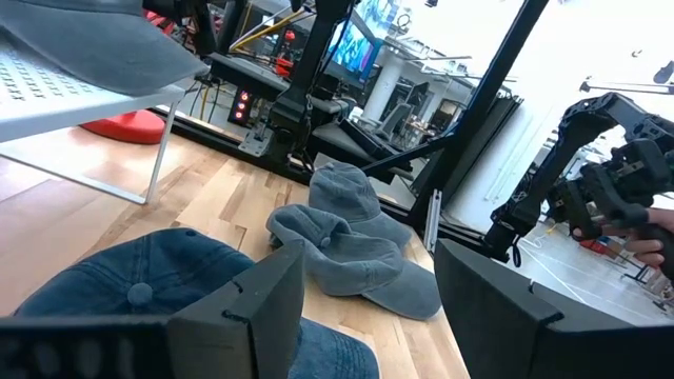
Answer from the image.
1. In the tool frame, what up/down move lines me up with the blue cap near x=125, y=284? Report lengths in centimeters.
down by 10.2
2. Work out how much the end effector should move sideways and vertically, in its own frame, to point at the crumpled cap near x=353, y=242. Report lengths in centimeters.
right by 0.9; down by 19.2
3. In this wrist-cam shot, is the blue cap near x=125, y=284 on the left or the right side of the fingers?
left
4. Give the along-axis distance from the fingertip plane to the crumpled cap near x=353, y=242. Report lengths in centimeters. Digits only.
36.6
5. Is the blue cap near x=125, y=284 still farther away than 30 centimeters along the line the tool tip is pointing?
No.
